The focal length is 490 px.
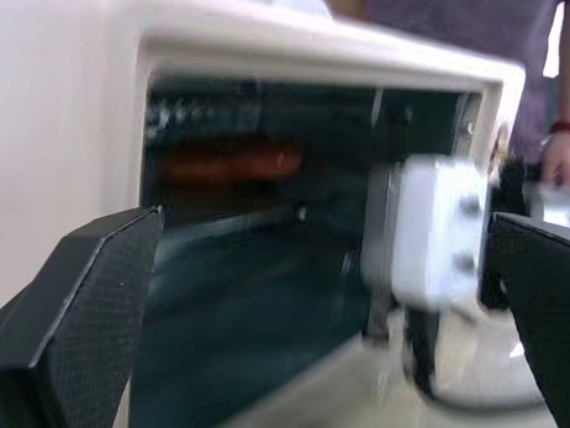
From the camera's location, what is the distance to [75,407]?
0.215 feet

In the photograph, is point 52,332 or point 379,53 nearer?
point 52,332

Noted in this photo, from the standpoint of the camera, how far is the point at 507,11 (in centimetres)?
83.5

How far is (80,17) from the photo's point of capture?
0.366 feet

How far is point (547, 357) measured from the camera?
0.081m

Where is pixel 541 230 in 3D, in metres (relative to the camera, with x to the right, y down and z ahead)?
(0.046, 0.003, 0.087)

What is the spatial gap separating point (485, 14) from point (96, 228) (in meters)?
0.922

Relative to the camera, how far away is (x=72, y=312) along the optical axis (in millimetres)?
64

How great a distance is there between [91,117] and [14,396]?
76mm

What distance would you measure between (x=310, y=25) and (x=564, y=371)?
12.5cm

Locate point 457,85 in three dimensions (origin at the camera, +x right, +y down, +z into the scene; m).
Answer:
(0.094, -0.070, 0.261)

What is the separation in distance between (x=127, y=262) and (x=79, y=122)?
0.054 m

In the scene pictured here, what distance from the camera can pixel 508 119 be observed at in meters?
0.325

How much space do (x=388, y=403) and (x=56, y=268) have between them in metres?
0.247

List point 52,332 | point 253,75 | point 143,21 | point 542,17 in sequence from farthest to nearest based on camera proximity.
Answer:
1. point 542,17
2. point 253,75
3. point 143,21
4. point 52,332

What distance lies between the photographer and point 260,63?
0.153 metres

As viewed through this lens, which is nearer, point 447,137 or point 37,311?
point 37,311

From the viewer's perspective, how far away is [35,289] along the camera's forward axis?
0.218 ft

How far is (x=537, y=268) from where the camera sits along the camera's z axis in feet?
0.277

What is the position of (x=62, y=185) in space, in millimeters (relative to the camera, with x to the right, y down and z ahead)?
(-58, -8, 128)

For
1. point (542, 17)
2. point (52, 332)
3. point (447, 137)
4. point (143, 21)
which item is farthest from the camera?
point (542, 17)

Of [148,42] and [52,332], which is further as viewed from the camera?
[148,42]
